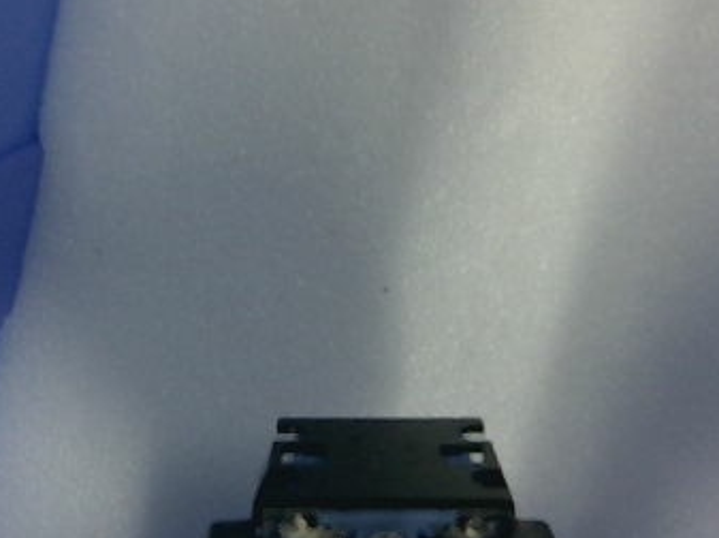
camera depth of pixel x=361, y=287 (inches): 7
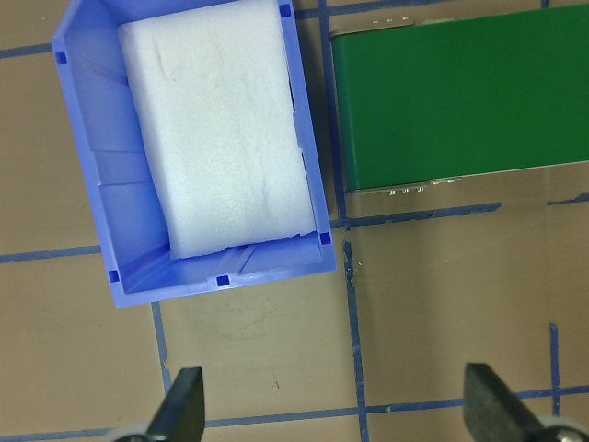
camera depth of pixel x=135, y=102 (inches): 18
